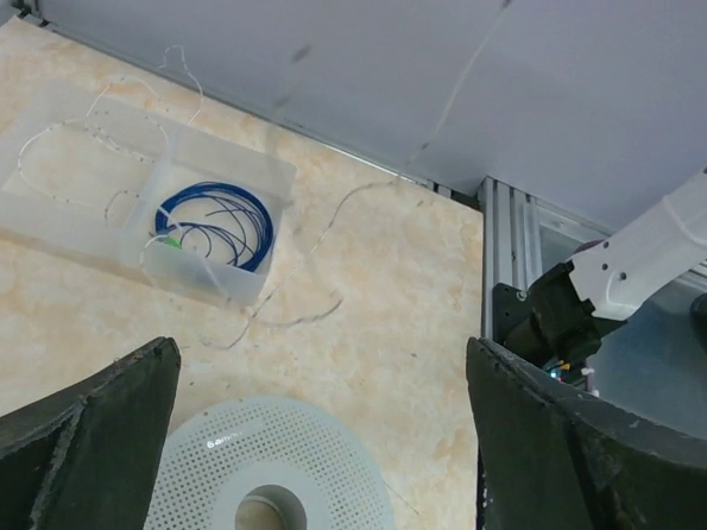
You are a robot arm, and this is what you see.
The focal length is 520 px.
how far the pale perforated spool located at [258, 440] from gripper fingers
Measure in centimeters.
28.4cm
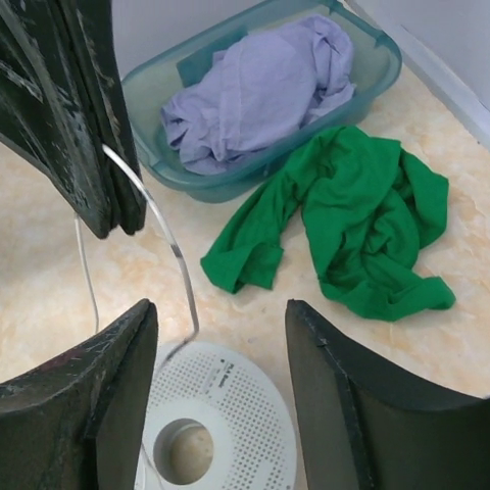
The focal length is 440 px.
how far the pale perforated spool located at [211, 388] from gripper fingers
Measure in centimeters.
28.7cm
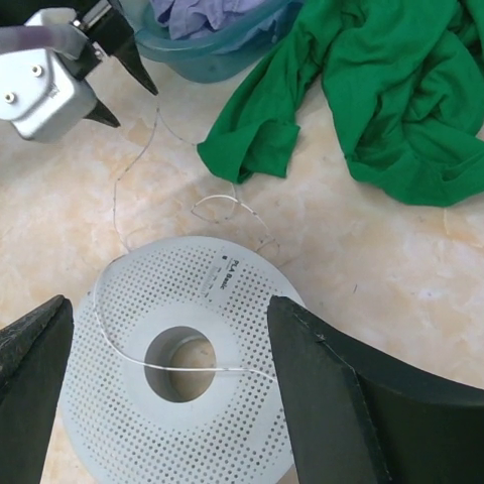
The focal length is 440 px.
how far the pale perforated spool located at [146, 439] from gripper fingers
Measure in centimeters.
19.6cm
